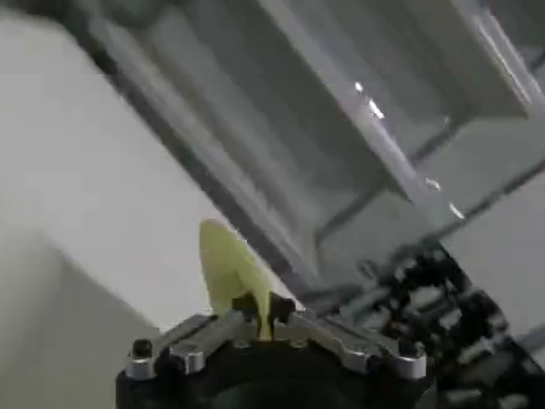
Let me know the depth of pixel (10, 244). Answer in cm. about 23.9 cm
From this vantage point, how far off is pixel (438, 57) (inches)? about 52.6 in
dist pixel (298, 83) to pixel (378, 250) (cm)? about 61.2 cm
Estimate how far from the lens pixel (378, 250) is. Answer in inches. about 43.1 in
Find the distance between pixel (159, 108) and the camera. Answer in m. about 0.993 m
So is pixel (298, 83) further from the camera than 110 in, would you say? no
